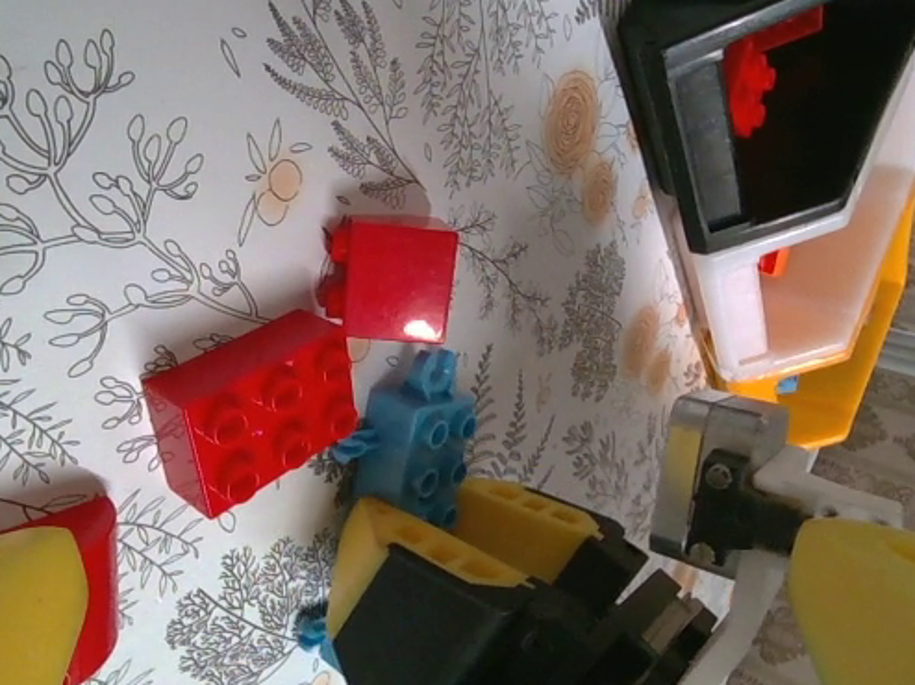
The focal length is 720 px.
Should I tell a person facing the camera to turn to their left from the short blue brick seen at x=425, y=421 to find the red lego seen at x=243, y=411? -> no
Which way would a fan aimed from the red lego seen at x=243, y=411 at the short blue brick seen at x=425, y=421 push the air, left or right as seen by the camera? -> right
